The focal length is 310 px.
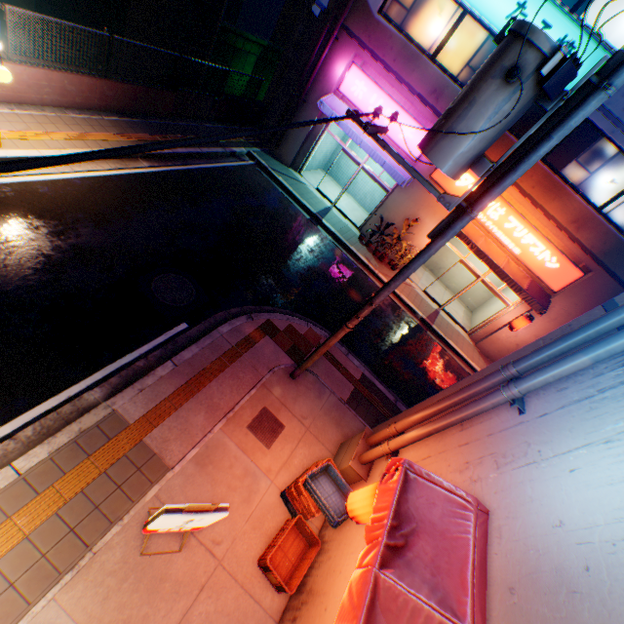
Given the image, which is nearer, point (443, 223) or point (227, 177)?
point (443, 223)

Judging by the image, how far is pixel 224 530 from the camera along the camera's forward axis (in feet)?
17.3

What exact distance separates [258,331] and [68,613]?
18.7 feet

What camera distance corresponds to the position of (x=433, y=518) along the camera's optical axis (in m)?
3.38

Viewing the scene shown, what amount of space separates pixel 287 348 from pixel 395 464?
5087mm

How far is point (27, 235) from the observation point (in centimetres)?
668

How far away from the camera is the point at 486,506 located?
3.60m

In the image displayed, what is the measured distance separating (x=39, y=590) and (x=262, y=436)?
3.71m

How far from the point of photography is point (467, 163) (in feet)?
14.1

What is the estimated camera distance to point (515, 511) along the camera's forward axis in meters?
3.28

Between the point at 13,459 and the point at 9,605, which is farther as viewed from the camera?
the point at 13,459

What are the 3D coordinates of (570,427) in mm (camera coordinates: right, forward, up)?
(2922, 3521, -1304)

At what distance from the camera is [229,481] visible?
5.78 meters

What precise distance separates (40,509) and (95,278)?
4489 mm

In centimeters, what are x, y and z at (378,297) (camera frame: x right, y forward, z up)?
(127, 591, 27)

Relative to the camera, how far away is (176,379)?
6363 mm

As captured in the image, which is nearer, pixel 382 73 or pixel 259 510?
pixel 259 510

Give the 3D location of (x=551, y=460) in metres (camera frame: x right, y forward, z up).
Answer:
(2.61, 3.40, -1.62)

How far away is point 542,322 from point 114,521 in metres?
15.8

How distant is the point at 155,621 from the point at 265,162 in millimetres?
15468

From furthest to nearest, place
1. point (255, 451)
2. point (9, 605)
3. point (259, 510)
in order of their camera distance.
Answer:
point (255, 451)
point (259, 510)
point (9, 605)

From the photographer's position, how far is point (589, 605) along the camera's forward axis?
228 centimetres

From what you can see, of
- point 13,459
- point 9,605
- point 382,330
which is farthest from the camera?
point 382,330
